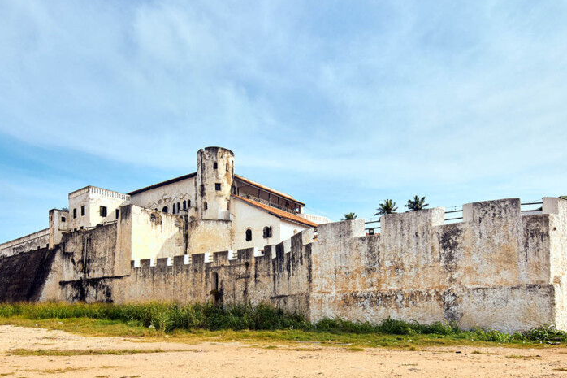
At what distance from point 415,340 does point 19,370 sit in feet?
28.8

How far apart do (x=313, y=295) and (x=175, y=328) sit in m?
5.41

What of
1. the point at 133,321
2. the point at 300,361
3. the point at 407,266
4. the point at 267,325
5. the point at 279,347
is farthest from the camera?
the point at 133,321

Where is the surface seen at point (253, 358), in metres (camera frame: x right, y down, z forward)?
(-0.65, 3.57, 10.19)

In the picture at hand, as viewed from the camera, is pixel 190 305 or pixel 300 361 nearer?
pixel 300 361

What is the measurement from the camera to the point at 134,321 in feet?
65.5

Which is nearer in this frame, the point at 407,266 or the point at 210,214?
the point at 407,266

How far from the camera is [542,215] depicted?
41.0 ft

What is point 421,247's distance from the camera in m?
13.9

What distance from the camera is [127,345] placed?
1344cm

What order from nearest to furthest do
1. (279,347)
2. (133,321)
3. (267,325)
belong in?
(279,347) → (267,325) → (133,321)

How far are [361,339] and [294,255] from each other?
16.9 feet

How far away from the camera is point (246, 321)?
17.0m

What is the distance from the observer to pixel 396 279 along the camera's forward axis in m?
14.2

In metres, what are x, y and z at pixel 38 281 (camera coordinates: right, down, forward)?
(-15.34, 5.82, 29.95)

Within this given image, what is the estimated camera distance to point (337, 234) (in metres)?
15.8

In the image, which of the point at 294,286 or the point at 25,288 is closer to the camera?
the point at 294,286

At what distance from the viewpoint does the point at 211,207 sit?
3356cm

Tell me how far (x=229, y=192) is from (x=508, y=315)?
24.3 meters

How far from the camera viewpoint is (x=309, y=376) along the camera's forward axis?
798 cm

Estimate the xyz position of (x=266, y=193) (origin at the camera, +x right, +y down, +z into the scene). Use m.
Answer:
(-1.41, 0.45, 40.35)

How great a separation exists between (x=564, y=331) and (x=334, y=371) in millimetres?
7002

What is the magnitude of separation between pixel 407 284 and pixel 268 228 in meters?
19.3
